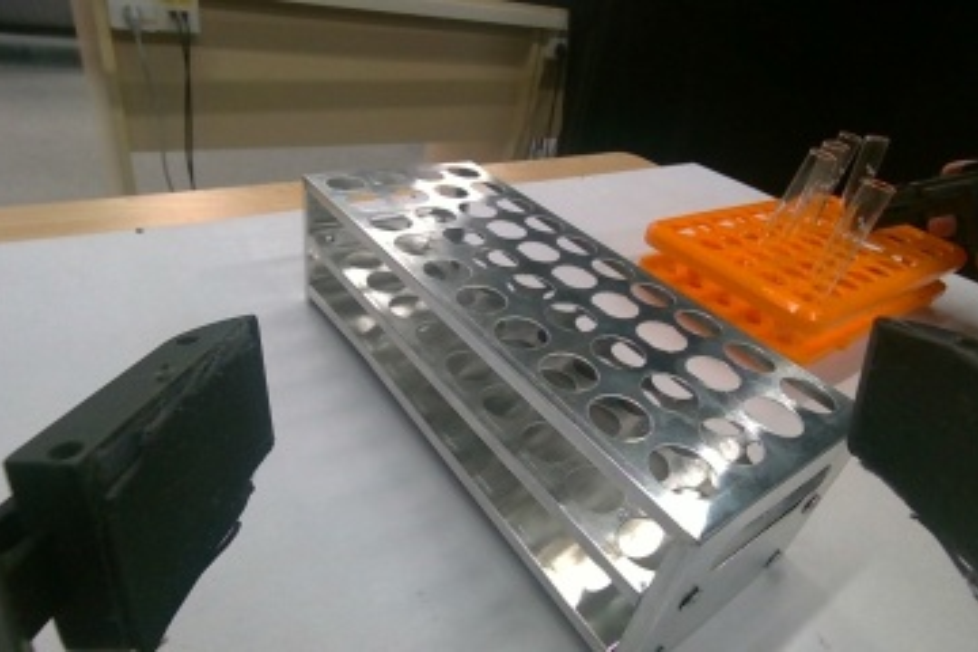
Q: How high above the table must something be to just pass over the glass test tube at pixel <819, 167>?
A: 11.5 cm.
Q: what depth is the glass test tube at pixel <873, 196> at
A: 29.2 cm.
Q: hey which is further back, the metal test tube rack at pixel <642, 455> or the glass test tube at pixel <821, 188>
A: The glass test tube.
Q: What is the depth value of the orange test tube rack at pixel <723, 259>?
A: 35.6 cm.
